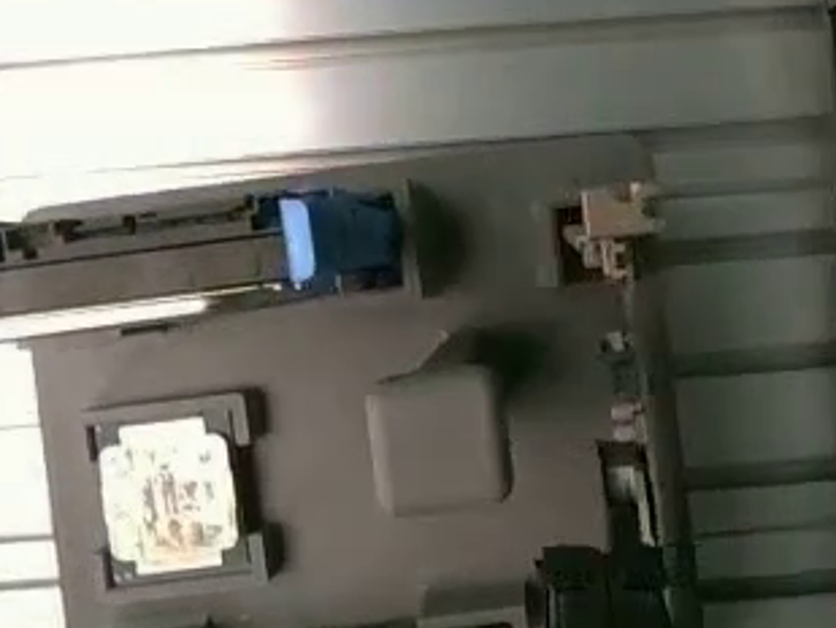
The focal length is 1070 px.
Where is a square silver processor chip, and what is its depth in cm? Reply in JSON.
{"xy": [171, 504], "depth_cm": 34.9}
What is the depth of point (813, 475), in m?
0.373
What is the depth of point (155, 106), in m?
0.372
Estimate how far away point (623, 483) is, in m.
0.296
